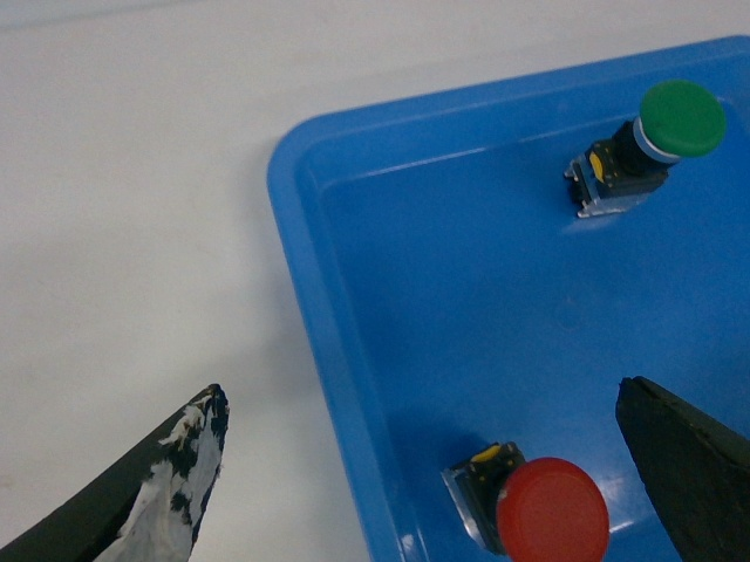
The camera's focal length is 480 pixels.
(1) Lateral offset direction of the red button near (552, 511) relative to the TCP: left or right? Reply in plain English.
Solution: Compared with the jaws, the red button near (552, 511) is off to the right.
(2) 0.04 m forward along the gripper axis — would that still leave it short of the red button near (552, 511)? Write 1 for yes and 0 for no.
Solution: 0
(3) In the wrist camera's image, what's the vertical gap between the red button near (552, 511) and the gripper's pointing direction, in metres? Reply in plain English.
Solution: In the eye-in-hand camera, the up/down gap between the gripper's aim and the red button near (552, 511) is 0.069 m down.
